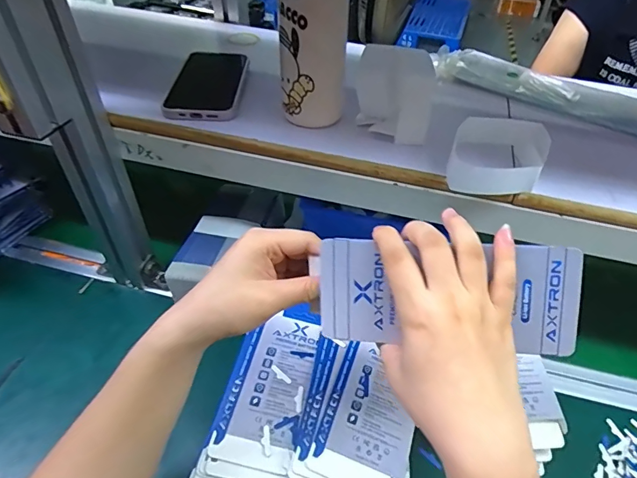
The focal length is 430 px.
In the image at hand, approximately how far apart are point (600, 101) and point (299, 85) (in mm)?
351

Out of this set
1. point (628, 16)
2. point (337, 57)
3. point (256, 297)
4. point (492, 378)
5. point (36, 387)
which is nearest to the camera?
point (492, 378)

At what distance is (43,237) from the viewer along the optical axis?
66.5 cm

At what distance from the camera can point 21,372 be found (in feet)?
1.679

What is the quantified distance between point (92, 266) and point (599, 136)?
0.652 m

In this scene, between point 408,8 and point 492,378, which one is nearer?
point 492,378

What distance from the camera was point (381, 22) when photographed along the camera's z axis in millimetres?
1064

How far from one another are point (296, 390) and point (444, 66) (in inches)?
17.06

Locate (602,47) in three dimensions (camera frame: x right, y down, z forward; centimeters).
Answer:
(60.1, -40.5, 84.3)

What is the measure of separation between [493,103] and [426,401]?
1.300 feet

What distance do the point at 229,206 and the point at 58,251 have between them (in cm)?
26.4

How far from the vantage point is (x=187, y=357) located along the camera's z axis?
324 mm

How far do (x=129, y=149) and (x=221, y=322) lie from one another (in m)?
0.263

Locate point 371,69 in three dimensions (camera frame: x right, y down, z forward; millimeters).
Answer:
(52, -165, 408)

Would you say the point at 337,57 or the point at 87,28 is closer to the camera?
the point at 337,57

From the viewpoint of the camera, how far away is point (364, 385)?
44.6 centimetres

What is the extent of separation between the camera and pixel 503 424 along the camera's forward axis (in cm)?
23.4

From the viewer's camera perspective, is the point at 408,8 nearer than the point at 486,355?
No

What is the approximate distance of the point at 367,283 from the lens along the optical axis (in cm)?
31.0

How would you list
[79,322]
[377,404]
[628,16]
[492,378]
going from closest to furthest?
[492,378]
[377,404]
[79,322]
[628,16]

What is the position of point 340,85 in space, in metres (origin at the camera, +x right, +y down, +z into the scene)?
(0.022, -0.152, 0.418)

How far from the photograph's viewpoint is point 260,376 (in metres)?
0.451

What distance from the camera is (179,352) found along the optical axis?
1.047ft
